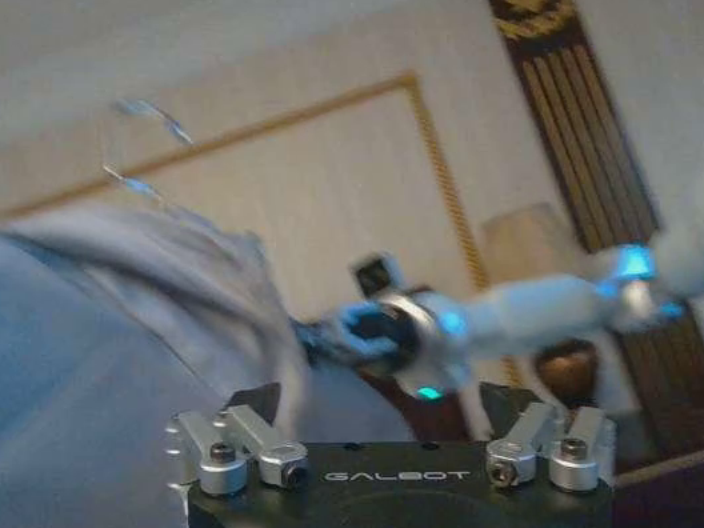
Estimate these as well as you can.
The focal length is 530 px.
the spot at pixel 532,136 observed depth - 196.1 cm.
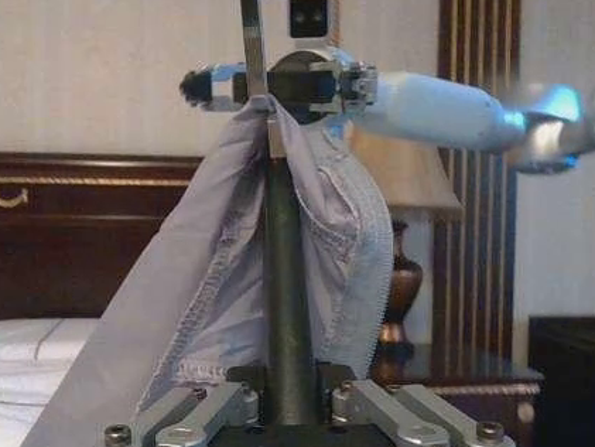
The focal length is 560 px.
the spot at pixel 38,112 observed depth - 177.8 cm.
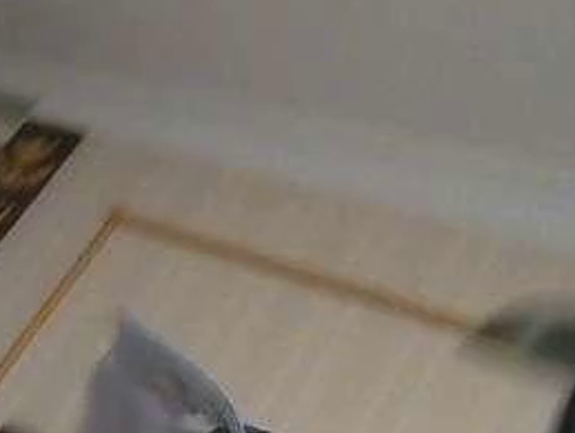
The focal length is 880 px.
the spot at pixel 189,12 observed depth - 278.9 cm.
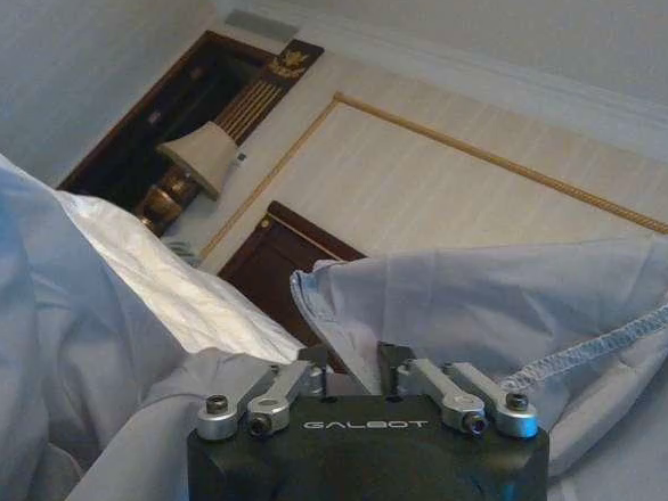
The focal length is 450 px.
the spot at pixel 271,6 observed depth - 341.7 cm.
